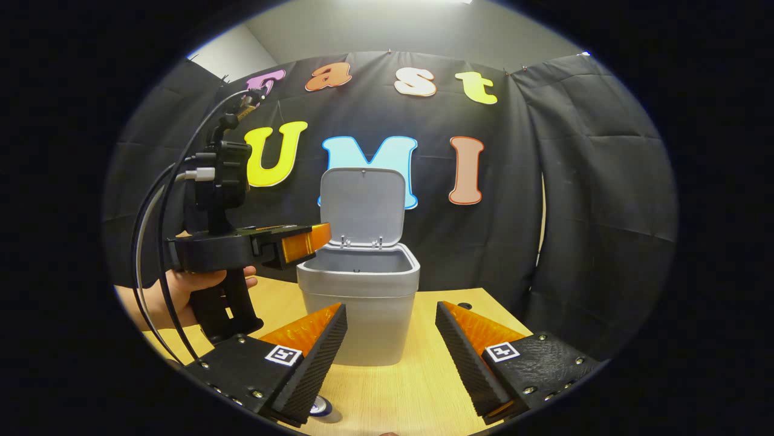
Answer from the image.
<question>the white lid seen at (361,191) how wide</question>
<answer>18.4 centimeters</answer>
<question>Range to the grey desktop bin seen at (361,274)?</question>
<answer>26.5 centimeters</answer>
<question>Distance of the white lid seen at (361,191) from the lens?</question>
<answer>40.9 centimeters</answer>
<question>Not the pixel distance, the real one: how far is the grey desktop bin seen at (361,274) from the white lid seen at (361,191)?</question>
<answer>21.6 centimeters</answer>
